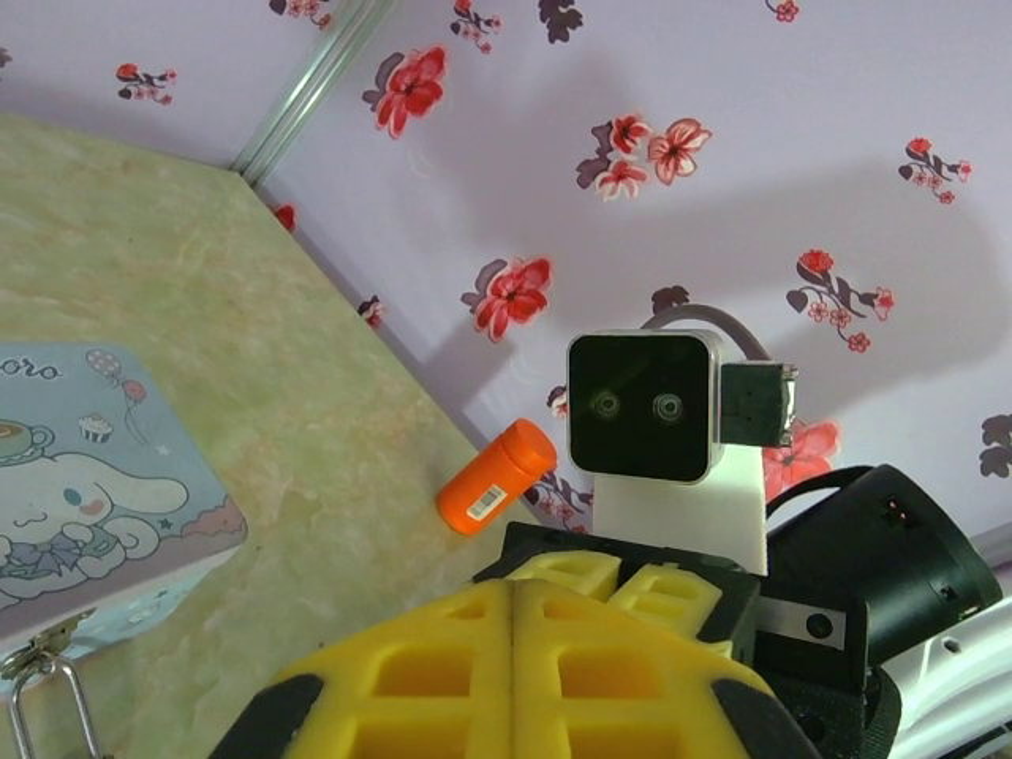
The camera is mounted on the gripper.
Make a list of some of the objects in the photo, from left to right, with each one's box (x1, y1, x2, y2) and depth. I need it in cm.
1. light blue tin box: [0, 343, 247, 659], 25.3 cm
2. orange bottle: [436, 419, 557, 536], 52.8 cm

